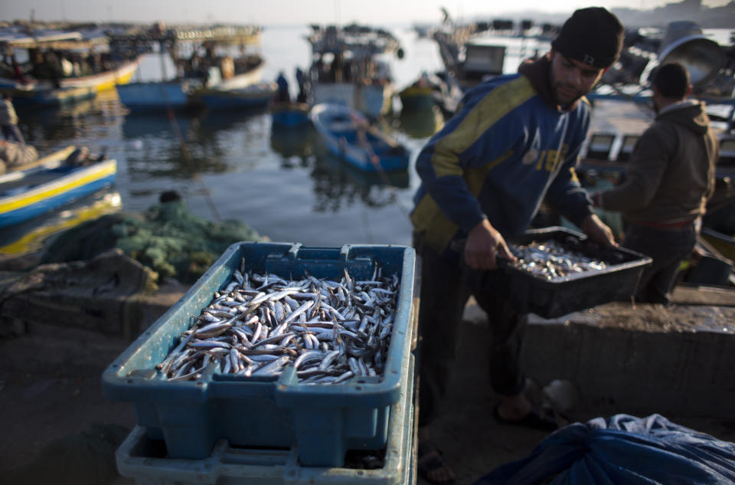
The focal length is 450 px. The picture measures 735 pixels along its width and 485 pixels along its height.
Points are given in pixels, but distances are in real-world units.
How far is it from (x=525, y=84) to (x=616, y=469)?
231cm

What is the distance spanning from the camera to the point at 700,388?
12.2 feet

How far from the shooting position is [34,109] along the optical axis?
29156mm

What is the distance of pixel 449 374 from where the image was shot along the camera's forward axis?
133 inches

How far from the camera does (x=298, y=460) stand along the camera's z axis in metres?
1.65

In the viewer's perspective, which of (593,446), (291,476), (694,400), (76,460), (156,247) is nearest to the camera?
(291,476)

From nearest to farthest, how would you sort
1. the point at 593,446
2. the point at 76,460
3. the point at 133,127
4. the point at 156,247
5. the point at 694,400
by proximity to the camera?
1. the point at 593,446
2. the point at 76,460
3. the point at 694,400
4. the point at 156,247
5. the point at 133,127

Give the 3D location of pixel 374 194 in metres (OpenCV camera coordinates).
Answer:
(0.30, -1.99, 18.53)

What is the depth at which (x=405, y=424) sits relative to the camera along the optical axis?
6.63 ft

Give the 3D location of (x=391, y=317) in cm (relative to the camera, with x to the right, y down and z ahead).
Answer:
(12, 38, 228)

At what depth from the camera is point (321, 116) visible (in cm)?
2255

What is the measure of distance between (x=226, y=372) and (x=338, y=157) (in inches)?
759

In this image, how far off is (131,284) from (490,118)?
3521 mm

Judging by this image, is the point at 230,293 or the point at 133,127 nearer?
the point at 230,293

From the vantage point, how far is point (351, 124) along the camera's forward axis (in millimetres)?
21578

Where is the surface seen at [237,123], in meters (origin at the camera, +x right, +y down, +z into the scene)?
(-8.43, -7.70, 29.20)

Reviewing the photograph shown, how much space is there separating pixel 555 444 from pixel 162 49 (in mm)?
33386

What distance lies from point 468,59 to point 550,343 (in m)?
10.2

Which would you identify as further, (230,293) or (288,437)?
(230,293)

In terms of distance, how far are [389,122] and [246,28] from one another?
132 ft

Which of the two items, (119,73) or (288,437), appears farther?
(119,73)

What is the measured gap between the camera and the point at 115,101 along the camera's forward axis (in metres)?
33.0

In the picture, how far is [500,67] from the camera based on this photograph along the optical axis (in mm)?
12305
